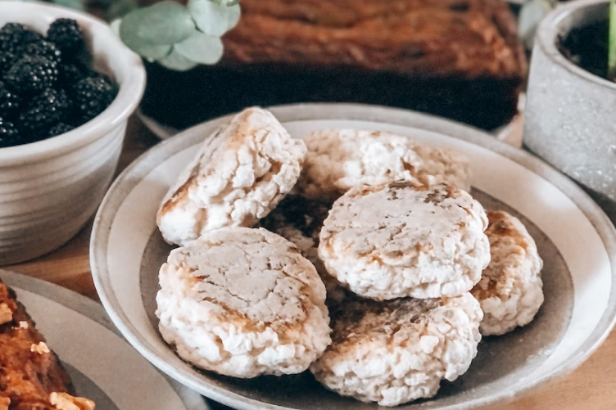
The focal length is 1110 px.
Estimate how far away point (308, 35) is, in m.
0.589
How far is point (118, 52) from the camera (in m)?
0.540
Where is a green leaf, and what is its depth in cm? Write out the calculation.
Location: (156, 25)
Edge pixels: (120, 32), (192, 19)
Size in pixels = sqrt((192 - 120)^2 + (32 - 19)^2) = 73 px
Physical size ≈ 3.6 cm
Depth = focal length * physical size / size in pixels = 1110 * 3.6 / 73 = 54.7 cm
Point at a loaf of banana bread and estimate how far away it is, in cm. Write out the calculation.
Location: (351, 53)
Edge pixels: (148, 66), (522, 47)
Size in pixels = sqrt((522 - 148)^2 + (66 - 47)^2) = 374 px
Physical size ≈ 20.0 cm
Depth = focal length * physical size / size in pixels = 1110 * 20.0 / 374 = 59.4 cm
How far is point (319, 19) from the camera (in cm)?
60.6
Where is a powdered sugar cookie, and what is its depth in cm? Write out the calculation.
Location: (242, 304)
Edge pixels: (159, 278), (329, 331)
Size in pixels = sqrt((329 - 159)^2 + (331 - 278)^2) = 178 px
Physical size ≈ 6.9 cm
Depth = focal length * physical size / size in pixels = 1110 * 6.9 / 178 = 43.0 cm
